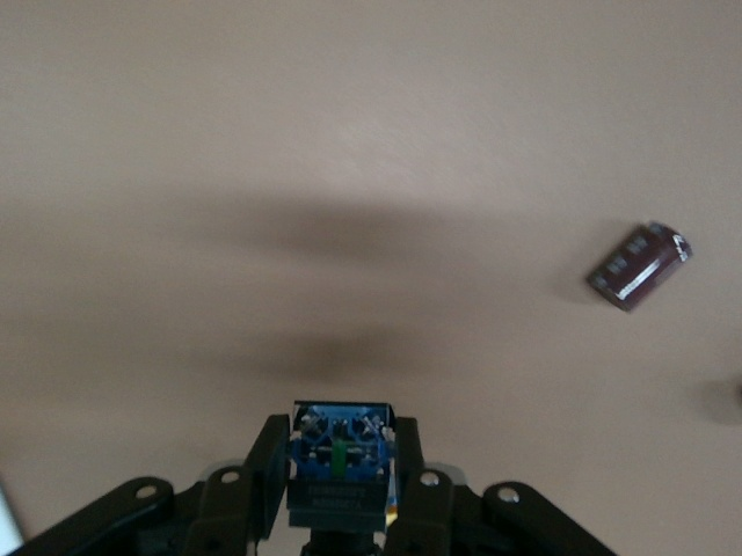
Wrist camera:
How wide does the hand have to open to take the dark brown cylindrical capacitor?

3.2 centimetres

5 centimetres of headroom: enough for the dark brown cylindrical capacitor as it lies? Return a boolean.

true

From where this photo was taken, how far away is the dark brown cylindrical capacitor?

26.1 centimetres

